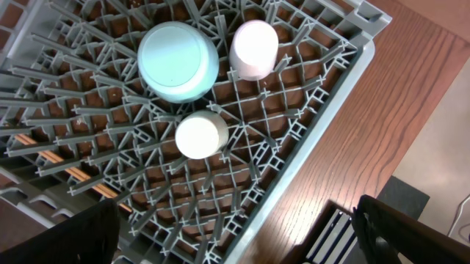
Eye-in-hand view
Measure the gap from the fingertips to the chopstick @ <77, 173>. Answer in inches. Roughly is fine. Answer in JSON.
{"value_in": 17}
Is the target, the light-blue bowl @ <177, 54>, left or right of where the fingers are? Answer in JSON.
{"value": "left"}
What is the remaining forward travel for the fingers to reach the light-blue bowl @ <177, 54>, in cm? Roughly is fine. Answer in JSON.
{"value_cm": 26}
